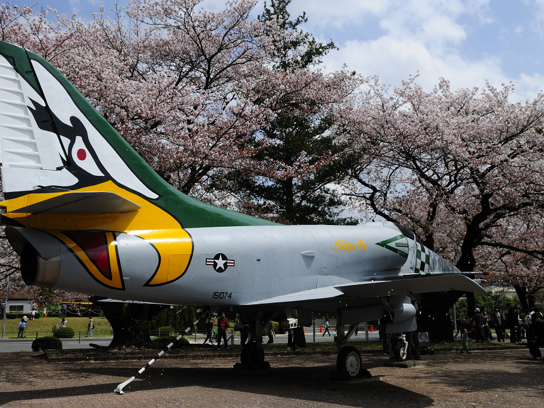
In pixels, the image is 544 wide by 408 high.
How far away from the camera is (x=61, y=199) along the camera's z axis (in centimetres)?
841

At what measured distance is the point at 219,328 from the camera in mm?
23995

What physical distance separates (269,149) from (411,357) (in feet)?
42.3

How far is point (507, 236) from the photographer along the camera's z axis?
33.1 m

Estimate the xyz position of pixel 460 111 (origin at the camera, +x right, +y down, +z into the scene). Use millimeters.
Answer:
(10533, -5188, 27979)

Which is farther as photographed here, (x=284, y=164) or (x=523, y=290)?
(x=523, y=290)

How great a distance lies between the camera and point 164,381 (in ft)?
39.4

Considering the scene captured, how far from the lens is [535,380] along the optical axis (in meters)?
12.9

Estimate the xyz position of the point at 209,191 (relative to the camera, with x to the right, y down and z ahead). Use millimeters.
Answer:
(-2980, -582, 23361)

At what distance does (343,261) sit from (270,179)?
42.8 ft

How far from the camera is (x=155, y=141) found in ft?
60.9

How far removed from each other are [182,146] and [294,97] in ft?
24.7

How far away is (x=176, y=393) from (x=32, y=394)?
9.55 ft

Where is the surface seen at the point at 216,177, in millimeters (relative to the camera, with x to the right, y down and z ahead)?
(-2665, -1260, 23852)

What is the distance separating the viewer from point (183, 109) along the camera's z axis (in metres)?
19.9

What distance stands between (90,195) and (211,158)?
10.9 m

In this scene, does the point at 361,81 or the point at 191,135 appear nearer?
the point at 191,135

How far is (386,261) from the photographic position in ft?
46.6

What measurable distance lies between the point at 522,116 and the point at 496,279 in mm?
19086

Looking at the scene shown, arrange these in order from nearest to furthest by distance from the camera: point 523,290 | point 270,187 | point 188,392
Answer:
point 188,392 < point 270,187 < point 523,290

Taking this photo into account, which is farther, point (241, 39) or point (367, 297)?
point (241, 39)

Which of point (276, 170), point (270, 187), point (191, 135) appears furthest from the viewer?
point (270, 187)

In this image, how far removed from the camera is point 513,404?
9.69 metres
